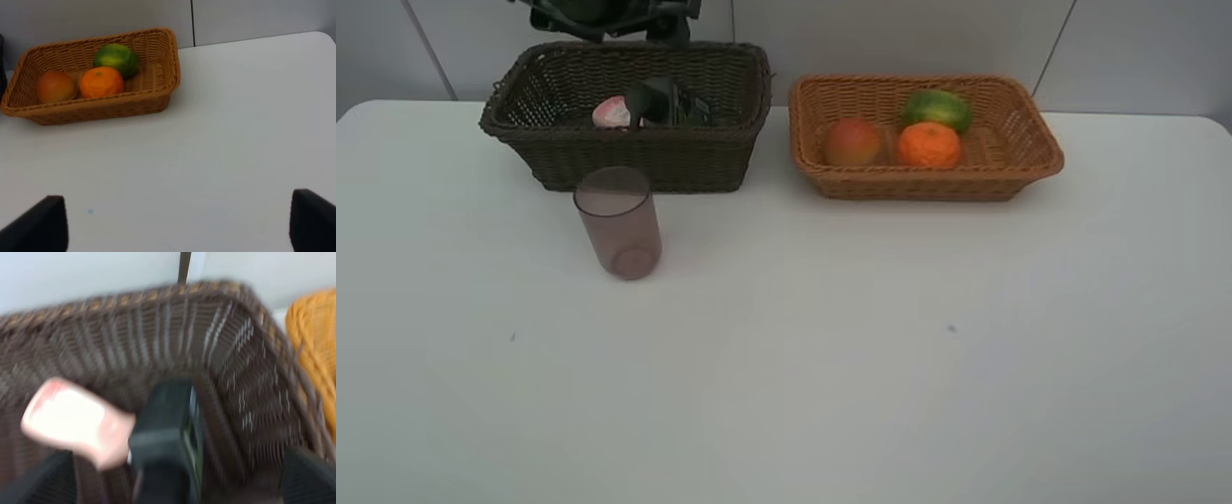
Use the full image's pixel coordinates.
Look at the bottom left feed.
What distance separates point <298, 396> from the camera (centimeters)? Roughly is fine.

24 cm

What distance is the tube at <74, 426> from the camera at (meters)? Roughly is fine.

0.29 m

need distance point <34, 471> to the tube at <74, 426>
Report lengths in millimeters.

197 mm

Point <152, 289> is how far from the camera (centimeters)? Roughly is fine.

27 cm

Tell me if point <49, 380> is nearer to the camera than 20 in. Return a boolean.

True

